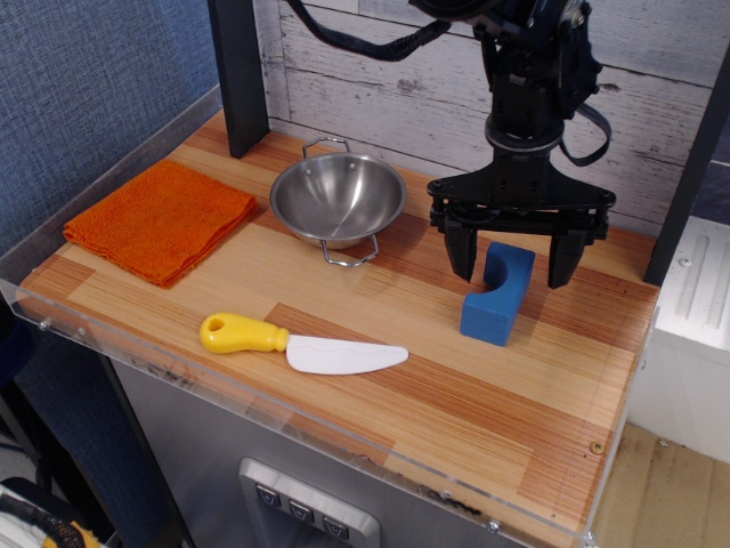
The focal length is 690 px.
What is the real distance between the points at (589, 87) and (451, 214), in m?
0.103
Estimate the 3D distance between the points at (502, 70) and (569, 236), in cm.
10.6
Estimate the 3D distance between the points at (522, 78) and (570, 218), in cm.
9.7
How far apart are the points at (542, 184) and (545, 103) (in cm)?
5.1
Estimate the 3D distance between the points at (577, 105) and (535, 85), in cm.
3.3
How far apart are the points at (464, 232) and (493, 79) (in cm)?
9.5
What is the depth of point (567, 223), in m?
0.396
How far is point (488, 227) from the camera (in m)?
0.409
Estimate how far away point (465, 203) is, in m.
0.406
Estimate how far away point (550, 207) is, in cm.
38.1
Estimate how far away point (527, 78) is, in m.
0.327
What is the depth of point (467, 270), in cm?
42.8
